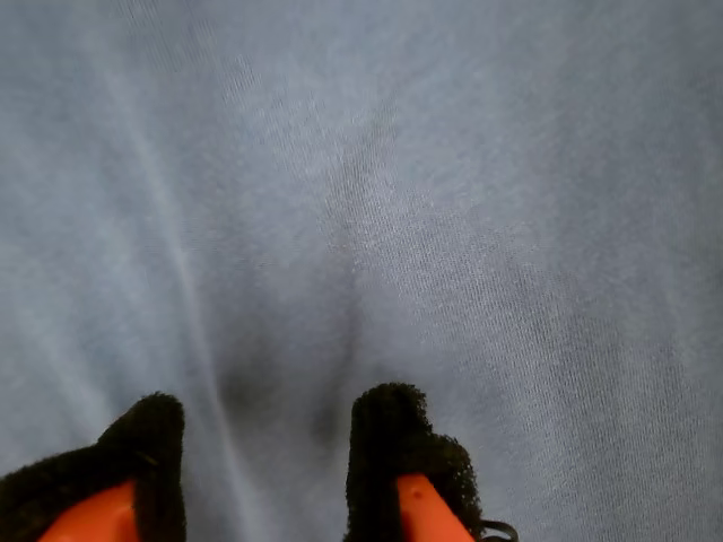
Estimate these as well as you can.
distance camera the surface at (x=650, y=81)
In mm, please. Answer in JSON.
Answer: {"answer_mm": 105}
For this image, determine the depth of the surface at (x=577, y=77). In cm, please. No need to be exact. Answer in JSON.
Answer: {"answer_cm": 11}
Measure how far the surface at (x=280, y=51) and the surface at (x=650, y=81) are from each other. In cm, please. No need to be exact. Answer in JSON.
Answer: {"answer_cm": 10}
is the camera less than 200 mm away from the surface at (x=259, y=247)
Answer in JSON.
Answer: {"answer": true}
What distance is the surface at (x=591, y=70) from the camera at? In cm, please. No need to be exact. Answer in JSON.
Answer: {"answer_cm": 11}
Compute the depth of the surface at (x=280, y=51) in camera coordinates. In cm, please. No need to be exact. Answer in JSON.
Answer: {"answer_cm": 11}
